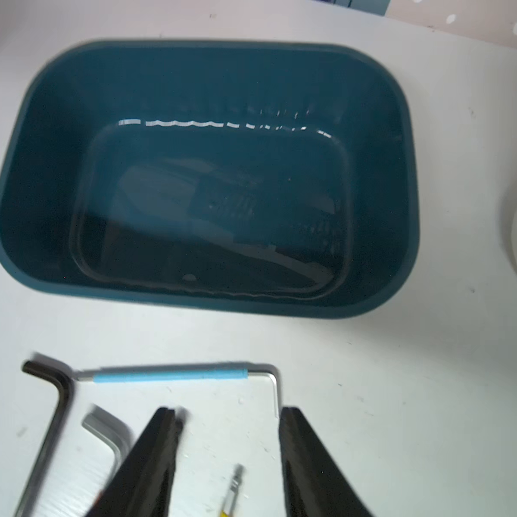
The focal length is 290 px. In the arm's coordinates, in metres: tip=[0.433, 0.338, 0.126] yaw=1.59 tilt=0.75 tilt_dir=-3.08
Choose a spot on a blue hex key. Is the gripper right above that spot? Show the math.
Blue hex key: pixel (167, 373)
Going straight down, the gripper lands at: (231, 382)
Error right in the picture ≈ -0.045 m
Error up in the picture ≈ 0.005 m
Picture right, in the arm's axes = (cos(yaw), sin(yaw)) = (cos(1.59), sin(1.59)) = (-0.019, 1.000)
Picture up, in the arm's axes = (-sin(yaw), cos(yaw)) = (-1.000, -0.019)
Move = error right × picture right + error up × picture up = -0.045 × (-0.019, 1.000) + 0.005 × (-1.000, -0.019) = (-0.004, -0.045) m
Goal = tip + move = (0.433, 0.338) + (-0.004, -0.045) = (0.429, 0.293) m
Distance to move = √((-0.004)² + (-0.045)²) = 0.045 m
Lined up (within 0.02 m)? 0.045 ≥ 0.02, so no
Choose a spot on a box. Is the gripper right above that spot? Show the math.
Box: pixel (213, 59)
Going straight down, the gripper lands at: (231, 382)
Error right in the picture ≈ -0.011 m
Error up in the picture ≈ 0.209 m
Picture right, in the arm's axes = (cos(yaw), sin(yaw)) = (cos(1.59), sin(1.59)) = (-0.019, 1.000)
Picture up, in the arm's axes = (-sin(yaw), cos(yaw)) = (-1.000, -0.019)
Move = error right × picture right + error up × picture up = -0.011 × (-0.019, 1.000) + 0.209 × (-1.000, -0.019) = (-0.209, -0.015) m
Goal = tip + move = (0.433, 0.338) + (-0.209, -0.015) = (0.224, 0.323) m
Distance to move = √((-0.209)² + (-0.015)²) = 0.210 m
Lined up (within 0.02 m)? 0.210 ≥ 0.02, so no
